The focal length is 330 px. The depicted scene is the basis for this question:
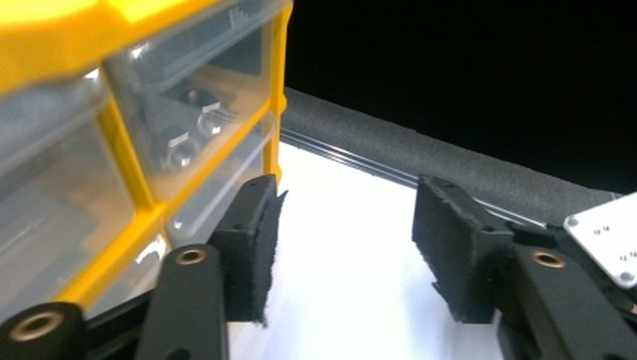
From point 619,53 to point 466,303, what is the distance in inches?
53.22

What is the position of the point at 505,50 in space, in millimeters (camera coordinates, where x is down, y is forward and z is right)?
(-443, 1101, 636)

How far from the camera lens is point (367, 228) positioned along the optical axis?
0.433 metres

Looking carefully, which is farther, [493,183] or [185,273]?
[493,183]

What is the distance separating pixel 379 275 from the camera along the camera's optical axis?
0.390 metres

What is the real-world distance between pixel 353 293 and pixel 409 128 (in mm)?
1278

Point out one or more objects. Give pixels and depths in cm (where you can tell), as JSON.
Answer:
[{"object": "drawer", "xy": [196, 96]}, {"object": "cabinet", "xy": [128, 161], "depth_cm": 13.3}]

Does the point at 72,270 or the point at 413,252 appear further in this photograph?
the point at 413,252

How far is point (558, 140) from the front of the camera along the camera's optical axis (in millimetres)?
1272

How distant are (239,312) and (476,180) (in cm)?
163.1

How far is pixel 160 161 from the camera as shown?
146mm

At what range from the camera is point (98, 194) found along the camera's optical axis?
0.428 ft

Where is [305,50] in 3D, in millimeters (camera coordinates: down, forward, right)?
(-561, 1403, -55)

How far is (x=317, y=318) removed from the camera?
13.64 inches

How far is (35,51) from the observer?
3.14 inches

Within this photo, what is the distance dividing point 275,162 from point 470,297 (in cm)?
23.5

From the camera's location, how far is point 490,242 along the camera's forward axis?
72 mm

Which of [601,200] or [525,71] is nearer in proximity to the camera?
[525,71]
